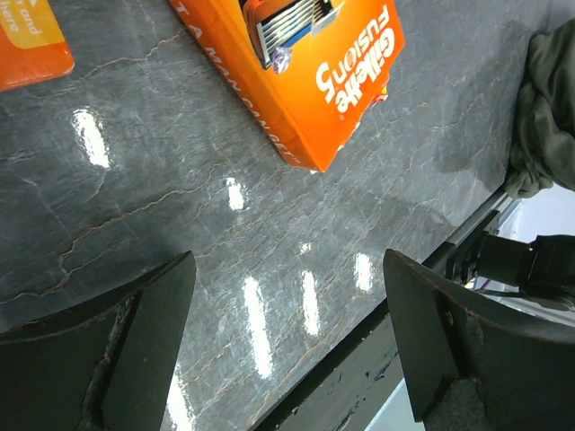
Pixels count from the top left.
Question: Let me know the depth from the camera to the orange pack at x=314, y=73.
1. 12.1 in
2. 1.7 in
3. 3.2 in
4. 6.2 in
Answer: 4.

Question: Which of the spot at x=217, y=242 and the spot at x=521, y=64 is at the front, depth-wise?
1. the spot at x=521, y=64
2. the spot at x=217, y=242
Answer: 2.

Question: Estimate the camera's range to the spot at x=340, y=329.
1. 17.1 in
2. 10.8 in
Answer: 2.

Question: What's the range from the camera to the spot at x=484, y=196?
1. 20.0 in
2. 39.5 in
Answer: 1.

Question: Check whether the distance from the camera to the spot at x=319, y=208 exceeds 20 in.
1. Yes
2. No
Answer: 2.

